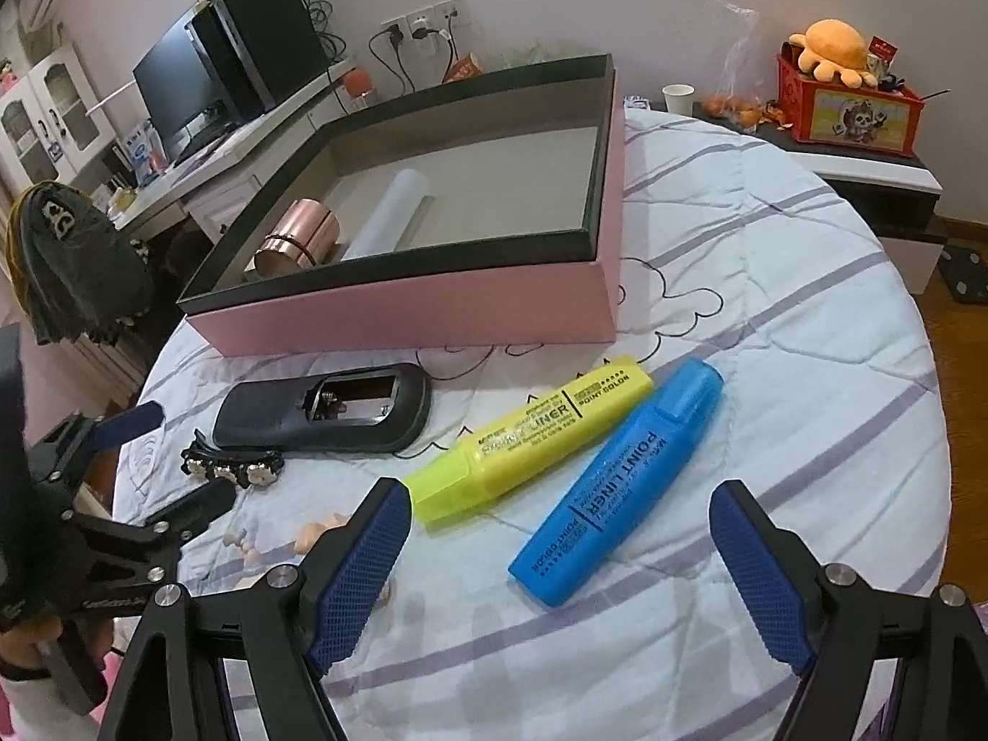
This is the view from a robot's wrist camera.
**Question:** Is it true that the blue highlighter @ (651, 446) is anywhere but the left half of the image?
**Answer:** yes

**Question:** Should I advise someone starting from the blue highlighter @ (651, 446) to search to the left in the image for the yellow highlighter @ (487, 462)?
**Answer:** yes

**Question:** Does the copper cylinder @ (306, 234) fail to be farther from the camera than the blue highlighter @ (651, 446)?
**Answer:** no

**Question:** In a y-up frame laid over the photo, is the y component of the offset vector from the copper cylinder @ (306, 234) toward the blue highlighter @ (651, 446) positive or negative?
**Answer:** negative

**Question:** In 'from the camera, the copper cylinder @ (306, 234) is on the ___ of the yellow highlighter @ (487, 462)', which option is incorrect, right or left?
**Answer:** right

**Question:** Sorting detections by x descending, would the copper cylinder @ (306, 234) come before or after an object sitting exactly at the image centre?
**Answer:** after

